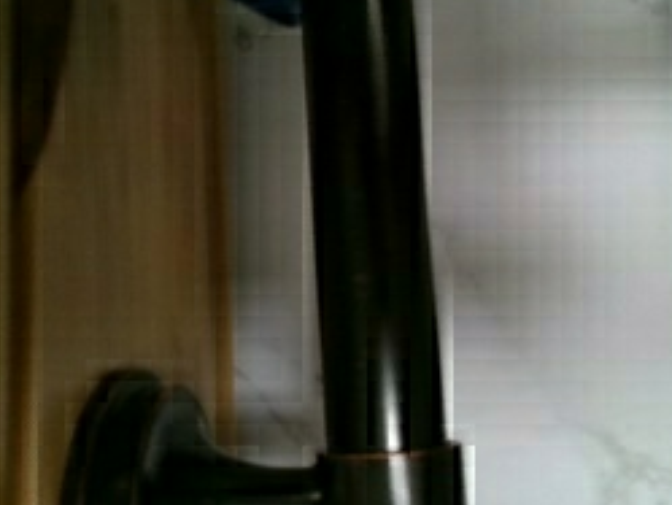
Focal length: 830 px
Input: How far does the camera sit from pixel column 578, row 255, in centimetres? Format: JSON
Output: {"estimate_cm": 23}
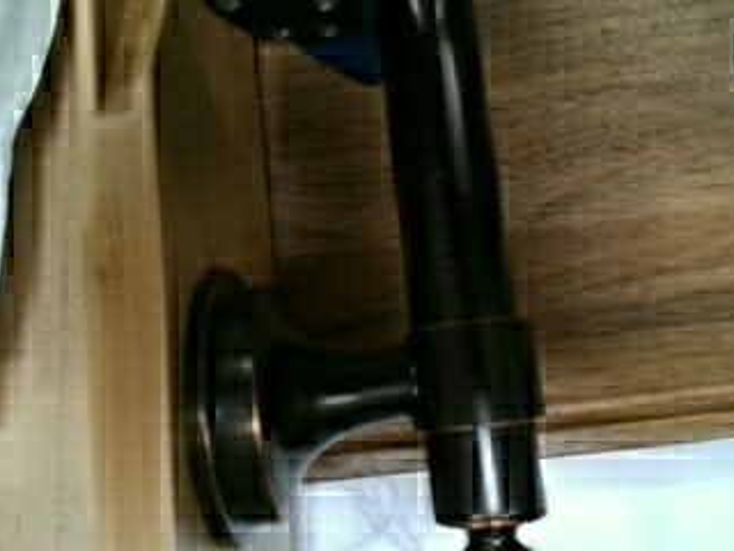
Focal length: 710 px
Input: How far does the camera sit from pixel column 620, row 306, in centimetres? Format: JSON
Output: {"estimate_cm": 20}
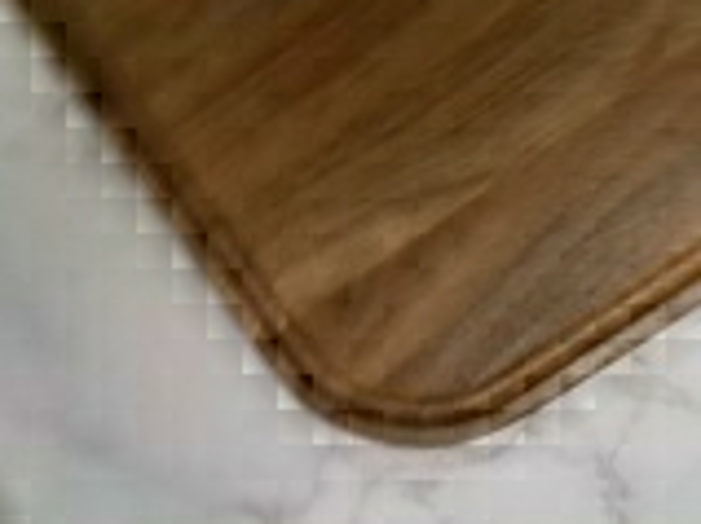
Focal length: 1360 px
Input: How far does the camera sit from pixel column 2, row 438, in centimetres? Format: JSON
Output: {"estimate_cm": 45}
